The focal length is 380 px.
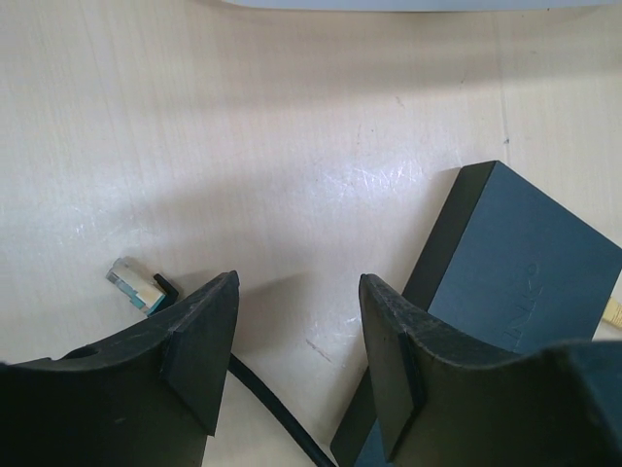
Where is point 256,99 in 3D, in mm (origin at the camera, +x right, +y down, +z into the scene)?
(-25, -61, 165)

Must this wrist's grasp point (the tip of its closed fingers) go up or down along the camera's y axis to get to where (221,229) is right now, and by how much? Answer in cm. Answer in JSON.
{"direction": "up", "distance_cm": 2.1}

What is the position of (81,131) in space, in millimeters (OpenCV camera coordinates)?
(-91, -42, 147)

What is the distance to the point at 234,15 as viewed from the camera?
16.1 cm

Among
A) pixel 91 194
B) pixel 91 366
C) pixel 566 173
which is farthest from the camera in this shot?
pixel 566 173

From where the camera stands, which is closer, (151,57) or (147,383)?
(147,383)

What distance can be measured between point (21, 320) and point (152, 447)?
108 mm

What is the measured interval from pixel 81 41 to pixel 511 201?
0.194 meters

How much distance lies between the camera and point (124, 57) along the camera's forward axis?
0.492ft

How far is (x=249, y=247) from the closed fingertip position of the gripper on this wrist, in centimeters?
3.2

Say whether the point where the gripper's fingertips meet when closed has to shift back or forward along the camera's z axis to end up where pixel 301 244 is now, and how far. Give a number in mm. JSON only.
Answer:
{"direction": "forward", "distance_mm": 25}

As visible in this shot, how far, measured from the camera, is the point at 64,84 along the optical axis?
14.5 cm

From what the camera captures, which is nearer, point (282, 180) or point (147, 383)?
point (147, 383)

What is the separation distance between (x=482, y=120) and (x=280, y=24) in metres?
0.113

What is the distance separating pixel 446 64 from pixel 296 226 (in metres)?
0.112

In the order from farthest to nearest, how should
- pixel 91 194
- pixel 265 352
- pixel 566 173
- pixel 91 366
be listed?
pixel 566 173 → pixel 265 352 → pixel 91 194 → pixel 91 366

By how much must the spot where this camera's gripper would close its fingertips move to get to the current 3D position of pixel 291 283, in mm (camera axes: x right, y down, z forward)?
(-5, 4, 25)

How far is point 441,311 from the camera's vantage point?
0.556 feet

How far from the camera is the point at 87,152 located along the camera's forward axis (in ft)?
0.486

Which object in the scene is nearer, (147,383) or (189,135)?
(147,383)

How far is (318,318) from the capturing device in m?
0.179

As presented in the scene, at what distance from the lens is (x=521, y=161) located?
0.676ft

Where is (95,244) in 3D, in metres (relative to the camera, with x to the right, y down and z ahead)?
(-0.087, 0.002, 0.151)

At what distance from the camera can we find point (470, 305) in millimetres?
174

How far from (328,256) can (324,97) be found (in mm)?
73

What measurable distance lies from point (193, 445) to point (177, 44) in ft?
0.484

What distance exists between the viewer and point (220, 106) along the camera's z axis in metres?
0.161
